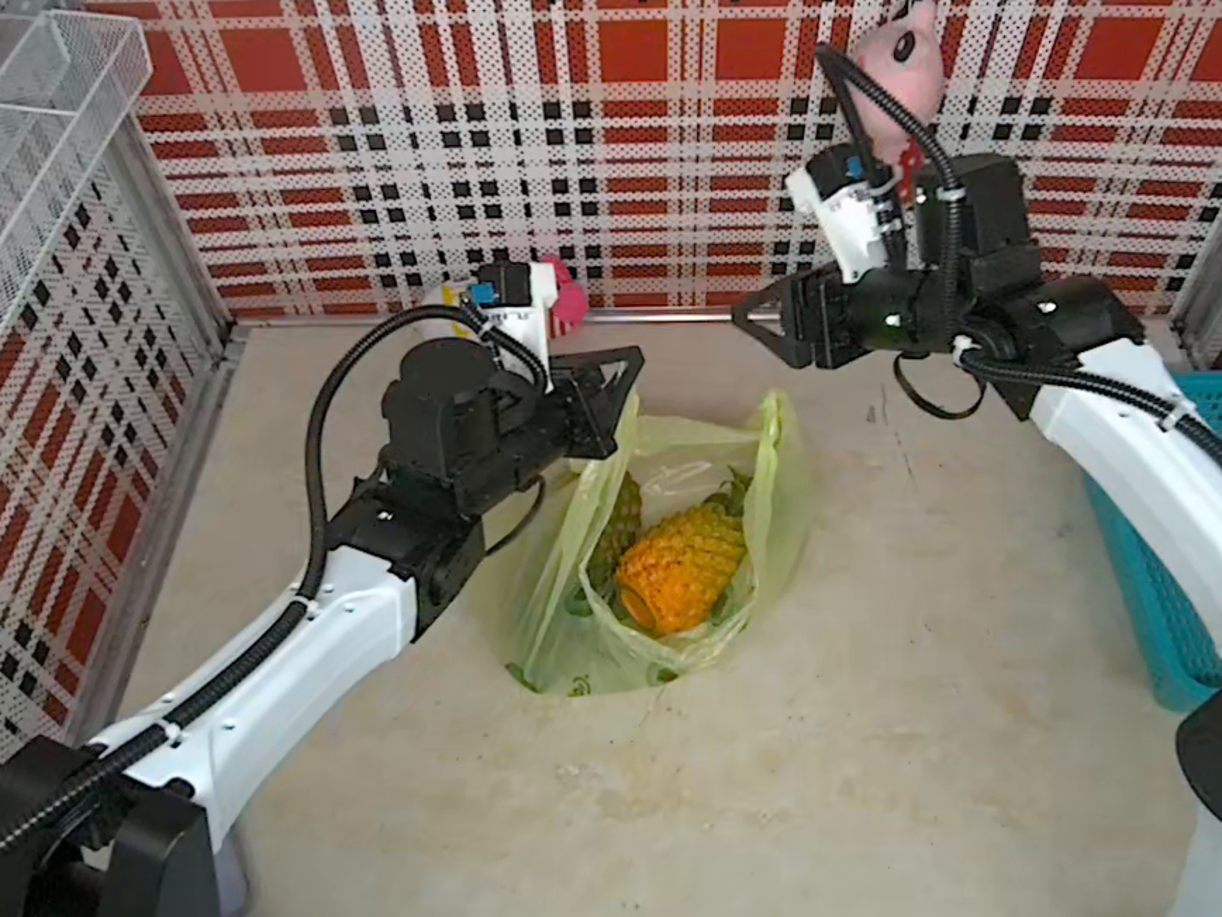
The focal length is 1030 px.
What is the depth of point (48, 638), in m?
0.952
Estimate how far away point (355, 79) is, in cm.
103.5
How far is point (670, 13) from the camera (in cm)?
98.1
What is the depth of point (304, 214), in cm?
116.5
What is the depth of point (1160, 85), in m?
1.039
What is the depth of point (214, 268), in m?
1.215
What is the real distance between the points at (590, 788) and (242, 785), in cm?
45.2
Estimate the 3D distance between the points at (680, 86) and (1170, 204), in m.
0.572
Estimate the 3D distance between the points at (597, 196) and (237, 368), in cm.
47.2
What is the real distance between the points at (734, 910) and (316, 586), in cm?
47.5
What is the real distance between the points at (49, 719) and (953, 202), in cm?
90.7
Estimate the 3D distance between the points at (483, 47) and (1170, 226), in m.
0.792
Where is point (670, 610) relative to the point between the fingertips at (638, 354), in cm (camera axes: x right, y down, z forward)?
2.6, 21.9, 12.1
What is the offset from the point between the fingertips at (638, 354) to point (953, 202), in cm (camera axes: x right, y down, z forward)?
19.5, -8.1, -16.7
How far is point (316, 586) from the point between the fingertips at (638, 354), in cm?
31.8
